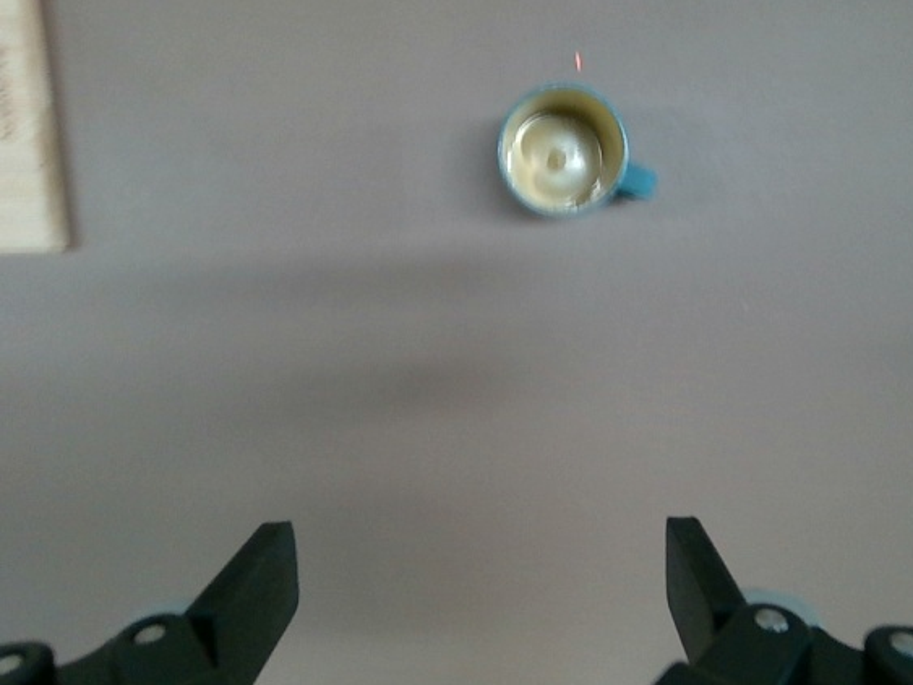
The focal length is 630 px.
In the wrist cam view, is the handle up or down from where the gripper points, and by how much?
(A) up by 11.3cm (B) down by 11.3cm
-> (A)
Move the jaws to point at the cup: how far each way?
(A) left by 4.5cm, down by 13.0cm (B) right by 4.5cm, up by 13.0cm (C) left by 4.5cm, up by 13.0cm (D) right by 4.5cm, down by 13.0cm
-> (B)
How far across, left or right, is the handle from the jaws?
(A) left by 10.1cm (B) right by 10.1cm
-> (B)
Say the depth of the handle.
(A) 47.0cm (B) 92.8cm
-> (A)
